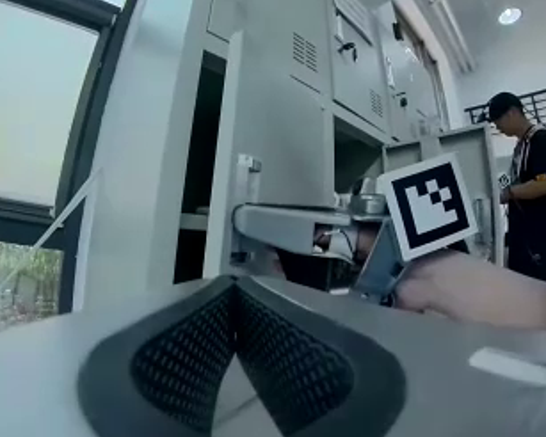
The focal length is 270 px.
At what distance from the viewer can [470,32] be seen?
4.45m

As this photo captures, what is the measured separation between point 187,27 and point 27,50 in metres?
0.93

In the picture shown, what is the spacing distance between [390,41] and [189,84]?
2.824 ft

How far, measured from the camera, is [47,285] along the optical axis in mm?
749

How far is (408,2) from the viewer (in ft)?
11.56

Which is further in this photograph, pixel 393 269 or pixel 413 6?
pixel 413 6

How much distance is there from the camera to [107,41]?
0.76m

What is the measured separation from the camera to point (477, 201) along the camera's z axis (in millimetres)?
518

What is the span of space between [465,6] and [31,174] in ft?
22.58

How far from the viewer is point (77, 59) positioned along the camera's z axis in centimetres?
74.3

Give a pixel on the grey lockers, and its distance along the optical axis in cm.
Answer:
[296, 54], 42.3 cm

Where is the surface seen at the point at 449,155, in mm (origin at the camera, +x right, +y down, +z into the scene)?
(133, -41, 183)

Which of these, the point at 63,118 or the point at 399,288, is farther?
the point at 63,118

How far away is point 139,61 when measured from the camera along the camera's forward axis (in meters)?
0.44

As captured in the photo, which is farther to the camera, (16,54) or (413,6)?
(413,6)

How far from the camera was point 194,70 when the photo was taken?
28.5 centimetres

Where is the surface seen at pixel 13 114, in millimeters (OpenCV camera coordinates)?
(-898, -309, 628)

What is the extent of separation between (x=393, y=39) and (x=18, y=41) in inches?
56.34
